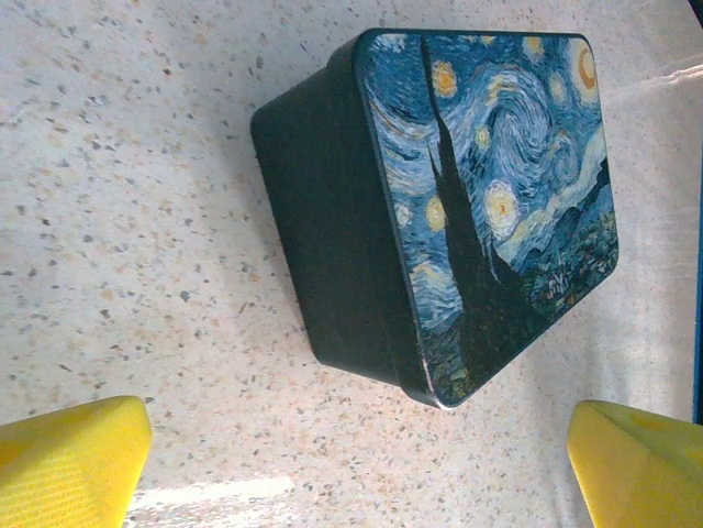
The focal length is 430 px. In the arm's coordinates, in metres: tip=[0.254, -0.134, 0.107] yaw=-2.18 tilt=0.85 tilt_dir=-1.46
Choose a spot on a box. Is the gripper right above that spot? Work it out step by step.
Box: pixel (439, 208)
Spot straight below the gripper: (196, 358)
Gap right in the image ≈ 0.054 m
Gap up in the image ≈ 0.056 m
Image right, in the arm's axes = (cos(yaw), sin(yaw)) = (cos(-2.18), sin(-2.18)) = (-0.572, -0.820)
Image up, in the arm's axes = (-sin(yaw), cos(yaw)) = (0.820, -0.572)
Move = gap right * image right + gap up * image up = 0.054 * (-0.572, -0.820) + 0.056 * (0.820, -0.572) = (0.015, -0.076) m
Target = tip + move = (0.254, -0.134) + (0.015, -0.076) = (0.269, -0.210) m
Distance to move = sqrt(0.015^2 + (-0.076)^2) = 0.077 m
Lined up (within 0.02 m)? 0.077 >= 0.02, so no
